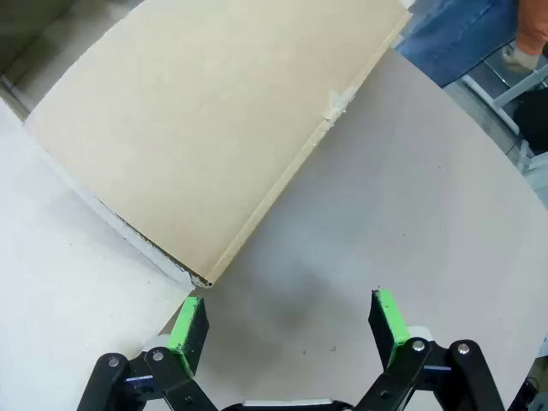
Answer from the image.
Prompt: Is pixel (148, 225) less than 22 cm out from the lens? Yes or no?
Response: Yes.

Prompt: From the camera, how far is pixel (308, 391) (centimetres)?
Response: ~24.2 cm.

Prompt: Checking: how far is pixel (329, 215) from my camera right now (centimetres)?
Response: ~26.6 cm.

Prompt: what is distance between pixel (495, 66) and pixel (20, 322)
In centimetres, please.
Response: ~217.5 cm.

